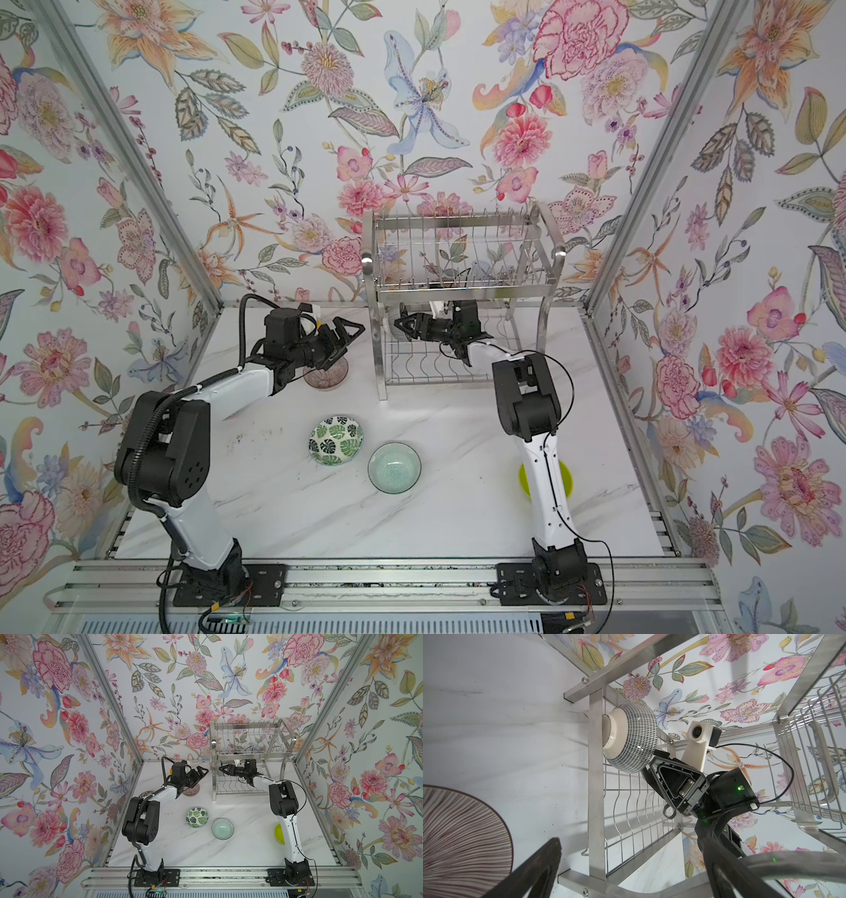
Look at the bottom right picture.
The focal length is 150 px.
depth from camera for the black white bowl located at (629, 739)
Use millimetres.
Around 207 mm.
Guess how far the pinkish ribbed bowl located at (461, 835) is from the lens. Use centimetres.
Around 12.1 cm.
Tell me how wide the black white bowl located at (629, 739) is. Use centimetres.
Around 7.9 cm.
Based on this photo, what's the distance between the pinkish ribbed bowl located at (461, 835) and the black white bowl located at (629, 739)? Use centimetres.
Around 18.1 cm.
